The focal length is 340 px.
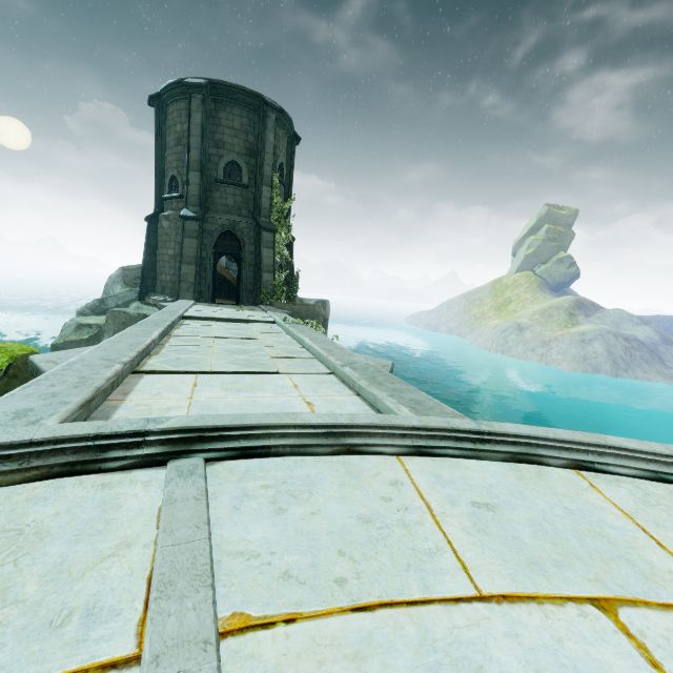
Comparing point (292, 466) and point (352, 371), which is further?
point (352, 371)

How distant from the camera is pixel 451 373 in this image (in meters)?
44.7

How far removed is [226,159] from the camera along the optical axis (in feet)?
51.4

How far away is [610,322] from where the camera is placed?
42.2 m

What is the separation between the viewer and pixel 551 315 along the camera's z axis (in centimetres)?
4400

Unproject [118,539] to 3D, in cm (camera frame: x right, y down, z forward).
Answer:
(-107, 100, 165)

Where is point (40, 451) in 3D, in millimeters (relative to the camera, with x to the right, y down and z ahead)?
(-1869, 727, 2125)

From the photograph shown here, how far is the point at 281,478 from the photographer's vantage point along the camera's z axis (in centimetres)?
229

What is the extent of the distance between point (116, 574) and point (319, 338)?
249 inches

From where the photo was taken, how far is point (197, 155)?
49.7ft

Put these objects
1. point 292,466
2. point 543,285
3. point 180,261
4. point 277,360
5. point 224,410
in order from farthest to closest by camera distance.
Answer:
point 543,285, point 180,261, point 277,360, point 224,410, point 292,466

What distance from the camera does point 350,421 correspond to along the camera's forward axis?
291 centimetres

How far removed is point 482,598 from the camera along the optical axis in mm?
1508

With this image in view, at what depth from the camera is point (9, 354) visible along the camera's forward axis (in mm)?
4711

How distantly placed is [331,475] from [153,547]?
3.74ft

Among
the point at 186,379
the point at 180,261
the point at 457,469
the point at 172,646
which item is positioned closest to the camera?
the point at 172,646

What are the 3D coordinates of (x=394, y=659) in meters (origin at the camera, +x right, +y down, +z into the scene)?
(0.21, 1.18, 1.22)

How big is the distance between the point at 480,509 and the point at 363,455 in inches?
35.7

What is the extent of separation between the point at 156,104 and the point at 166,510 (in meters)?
20.4

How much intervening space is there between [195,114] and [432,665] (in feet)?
61.6

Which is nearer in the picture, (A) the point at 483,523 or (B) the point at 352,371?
(A) the point at 483,523

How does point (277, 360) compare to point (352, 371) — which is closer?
point (352, 371)

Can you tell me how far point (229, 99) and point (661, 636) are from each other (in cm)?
1943
